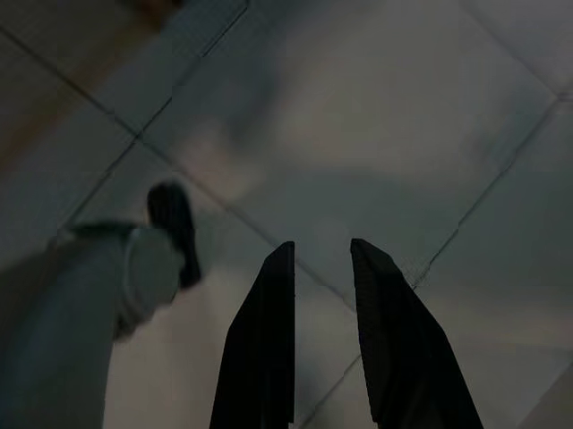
1. Nearer to camera: pixel (252, 303), or pixel (183, 37)?
pixel (252, 303)
2. Could you work out the distance between pixel (183, 37) and pixel (381, 295)? A rough figure will do.
approximately 26 inches
3. Estimate the distance from the camera to pixel (238, 168). A rough figure will do.
approximately 25 inches
4. Please tell me the depth of pixel (241, 239) as seen from the camera. A rough figure will do.
approximately 25 inches
5. Can you measure pixel (238, 168) to pixel (252, 303)? A rough figure will do.
approximately 22 inches
